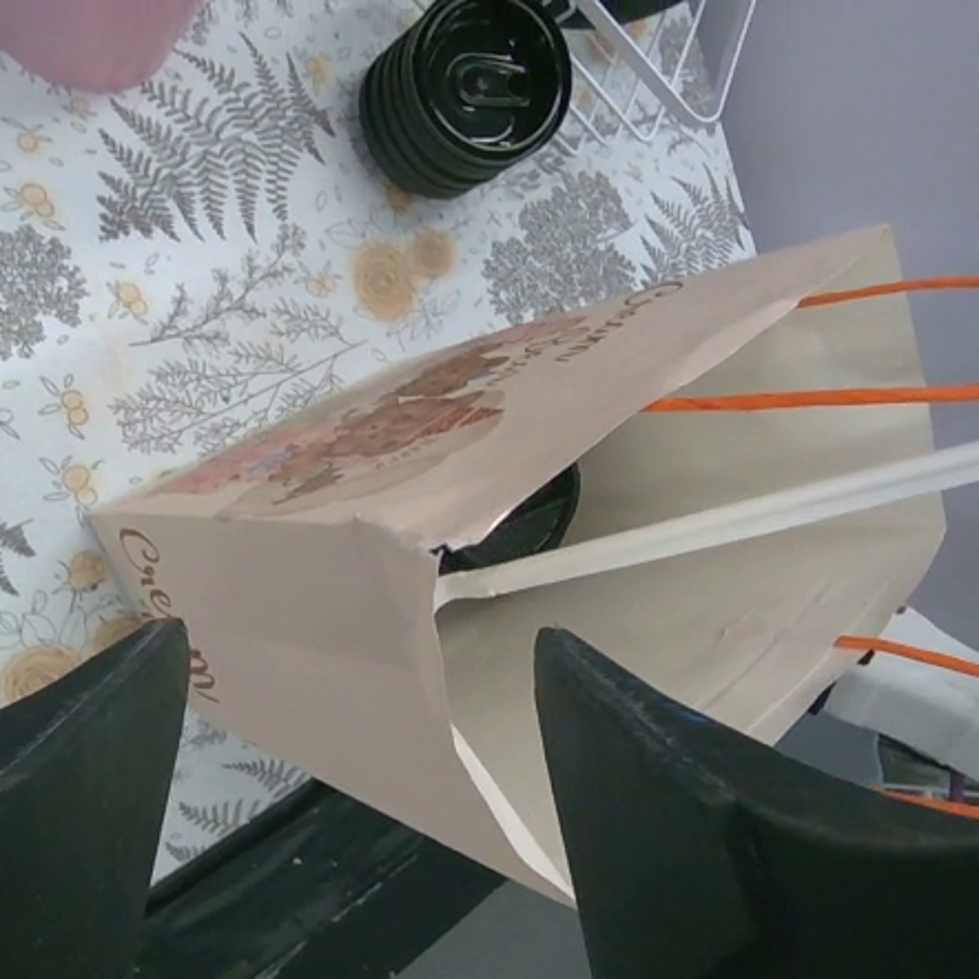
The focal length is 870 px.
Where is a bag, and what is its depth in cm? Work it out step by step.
Location: (729, 599)
Edge pixels: (258, 743), (926, 409)
Apparent span = √((926 − 258)² + (743 − 409)²) = 747 px
True span ≈ 26.4 cm
Depth = focal length × true span ÷ apparent span = 870 × 26.4 ÷ 747 = 30.7 cm
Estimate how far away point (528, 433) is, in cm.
23.1
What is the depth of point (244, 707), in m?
0.303
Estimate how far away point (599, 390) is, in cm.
24.4
